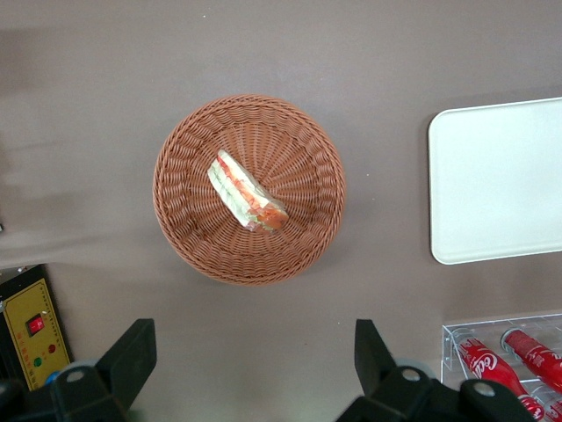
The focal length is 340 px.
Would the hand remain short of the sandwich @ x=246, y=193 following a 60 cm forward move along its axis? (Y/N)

N.

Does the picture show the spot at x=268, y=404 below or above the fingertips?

Below.

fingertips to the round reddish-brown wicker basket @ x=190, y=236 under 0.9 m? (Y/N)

Y.

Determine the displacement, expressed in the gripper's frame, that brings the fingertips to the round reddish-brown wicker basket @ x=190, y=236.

13.8 cm left, 4.7 cm down, 39.1 cm forward.

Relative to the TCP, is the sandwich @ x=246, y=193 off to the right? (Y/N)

N.

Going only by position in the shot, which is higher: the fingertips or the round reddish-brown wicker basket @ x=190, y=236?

The round reddish-brown wicker basket @ x=190, y=236.

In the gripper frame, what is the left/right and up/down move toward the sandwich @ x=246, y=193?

3.7 cm left, 3.1 cm up.

